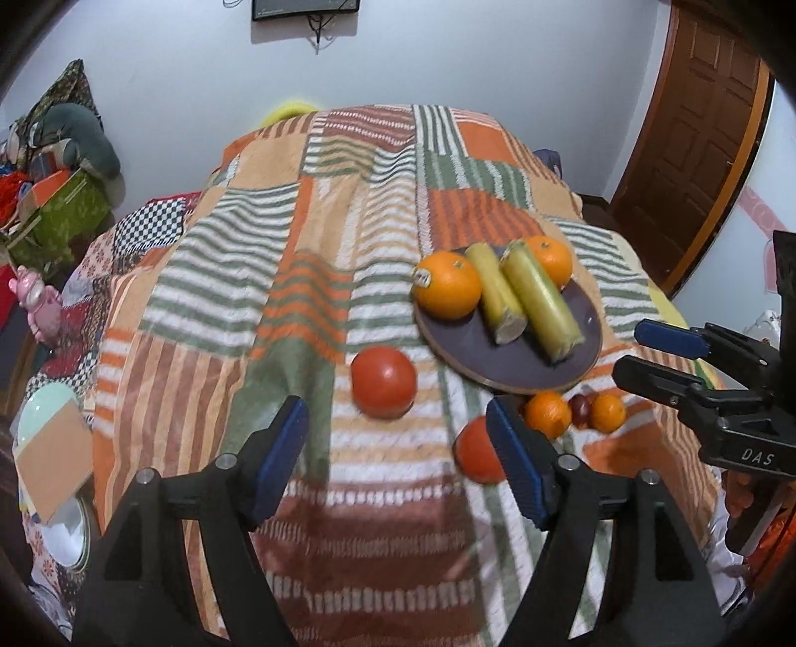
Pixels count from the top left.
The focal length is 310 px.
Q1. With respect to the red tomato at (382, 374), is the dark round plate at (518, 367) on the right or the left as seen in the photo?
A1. Right

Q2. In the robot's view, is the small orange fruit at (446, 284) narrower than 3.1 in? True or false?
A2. True

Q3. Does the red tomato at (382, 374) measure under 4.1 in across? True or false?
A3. True

